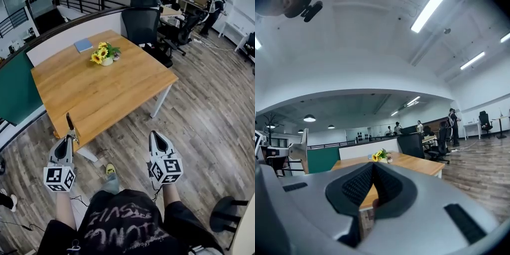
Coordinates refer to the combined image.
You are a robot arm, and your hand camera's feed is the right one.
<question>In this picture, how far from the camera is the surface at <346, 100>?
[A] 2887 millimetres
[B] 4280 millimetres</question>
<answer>[B] 4280 millimetres</answer>
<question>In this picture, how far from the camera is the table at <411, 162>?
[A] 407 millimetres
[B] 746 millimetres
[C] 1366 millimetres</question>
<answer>[B] 746 millimetres</answer>
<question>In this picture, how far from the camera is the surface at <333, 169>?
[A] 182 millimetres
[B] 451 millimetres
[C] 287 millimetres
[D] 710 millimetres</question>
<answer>[D] 710 millimetres</answer>
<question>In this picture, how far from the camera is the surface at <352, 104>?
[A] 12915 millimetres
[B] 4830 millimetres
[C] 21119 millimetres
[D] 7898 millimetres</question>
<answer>[B] 4830 millimetres</answer>
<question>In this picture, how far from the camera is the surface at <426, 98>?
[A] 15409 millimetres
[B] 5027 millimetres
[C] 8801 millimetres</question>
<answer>[B] 5027 millimetres</answer>
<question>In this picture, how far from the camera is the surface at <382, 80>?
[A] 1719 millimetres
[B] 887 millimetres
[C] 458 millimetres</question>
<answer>[A] 1719 millimetres</answer>
